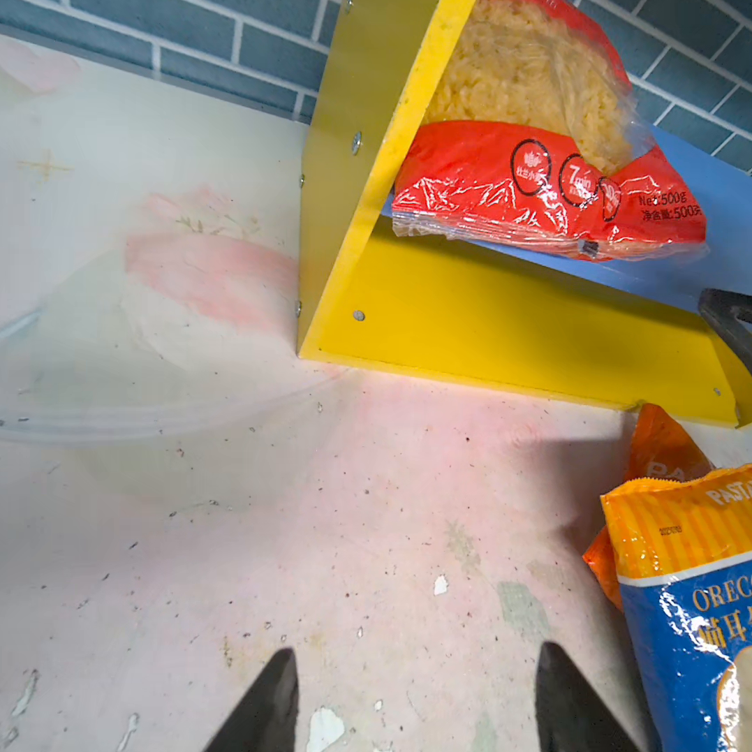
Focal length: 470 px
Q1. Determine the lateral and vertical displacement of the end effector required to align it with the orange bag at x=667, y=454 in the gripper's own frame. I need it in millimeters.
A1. Right by 219 millimeters, down by 135 millimeters

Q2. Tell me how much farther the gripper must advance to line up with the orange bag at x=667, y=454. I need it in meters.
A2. Roughly 0.271 meters

